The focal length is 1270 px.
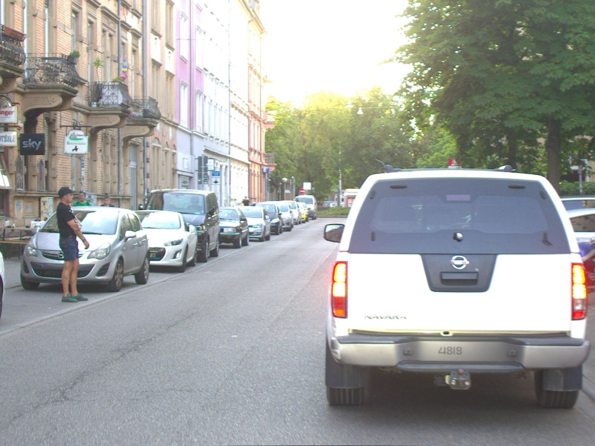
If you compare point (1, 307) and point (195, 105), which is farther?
point (195, 105)

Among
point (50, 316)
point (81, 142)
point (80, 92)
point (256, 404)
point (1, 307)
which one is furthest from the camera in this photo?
point (81, 142)

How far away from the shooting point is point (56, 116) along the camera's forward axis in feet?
120

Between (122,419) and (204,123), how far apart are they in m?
57.9

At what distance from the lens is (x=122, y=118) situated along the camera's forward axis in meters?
41.8

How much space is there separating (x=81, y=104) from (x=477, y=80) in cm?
1204

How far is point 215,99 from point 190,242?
142 ft

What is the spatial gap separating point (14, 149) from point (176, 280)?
933 cm

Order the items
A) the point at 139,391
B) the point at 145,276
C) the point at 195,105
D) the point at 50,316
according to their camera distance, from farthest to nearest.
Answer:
the point at 195,105 > the point at 145,276 > the point at 50,316 > the point at 139,391

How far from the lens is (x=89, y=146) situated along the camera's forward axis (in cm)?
3814

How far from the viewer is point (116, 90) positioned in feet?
137

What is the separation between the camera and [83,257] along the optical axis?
1978 cm

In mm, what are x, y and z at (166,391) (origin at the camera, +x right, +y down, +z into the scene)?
(-1070, 1357, 10376)

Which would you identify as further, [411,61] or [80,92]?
[80,92]

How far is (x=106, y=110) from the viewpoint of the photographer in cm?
4178

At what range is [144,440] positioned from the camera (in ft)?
27.0

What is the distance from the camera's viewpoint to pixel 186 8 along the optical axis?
6081 centimetres

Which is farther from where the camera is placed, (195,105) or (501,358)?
(195,105)

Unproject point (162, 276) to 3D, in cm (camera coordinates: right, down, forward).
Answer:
(-282, 111, 2659)

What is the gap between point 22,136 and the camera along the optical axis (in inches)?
1186

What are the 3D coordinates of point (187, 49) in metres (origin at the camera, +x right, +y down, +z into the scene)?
(-5.27, -8.26, 61.01)

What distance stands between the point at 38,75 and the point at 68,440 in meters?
27.9

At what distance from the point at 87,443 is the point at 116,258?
14.0m
